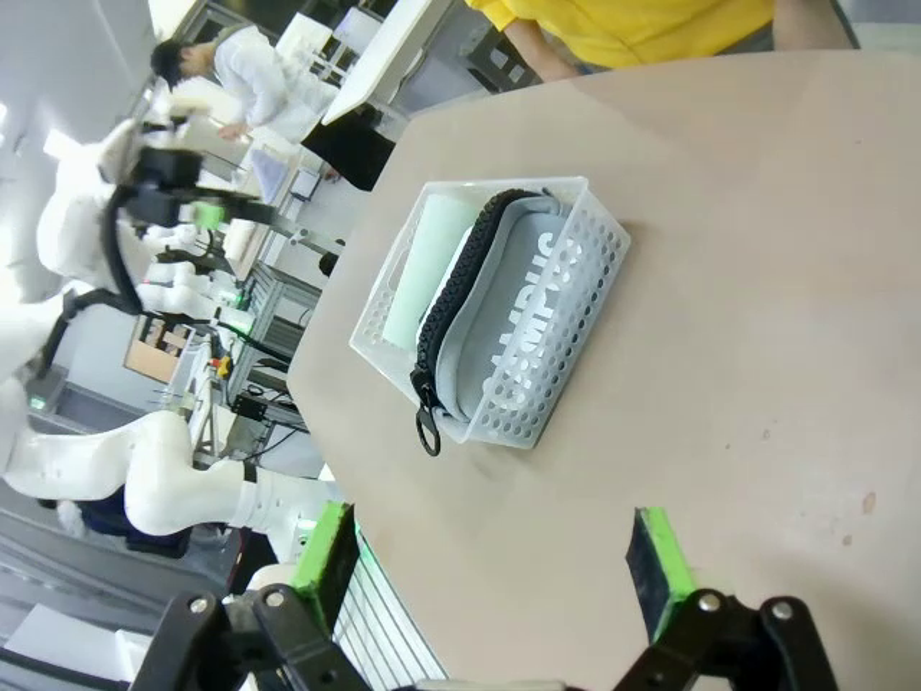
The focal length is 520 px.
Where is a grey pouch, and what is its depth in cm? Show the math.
Location: (465, 324)
Opposite edges: (418, 432), (532, 193)
Size in the image = √((532 - 418)² + (432 - 193)²) = 265 px
True size ≈ 21.2 cm
Distance from the camera = focal length · true size / size in the image = 520 · 21.2 / 265 = 41.6 cm
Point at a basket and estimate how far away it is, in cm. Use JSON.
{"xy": [549, 331], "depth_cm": 37.9}
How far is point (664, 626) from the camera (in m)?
0.096
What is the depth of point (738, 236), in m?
0.319
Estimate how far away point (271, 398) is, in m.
2.294
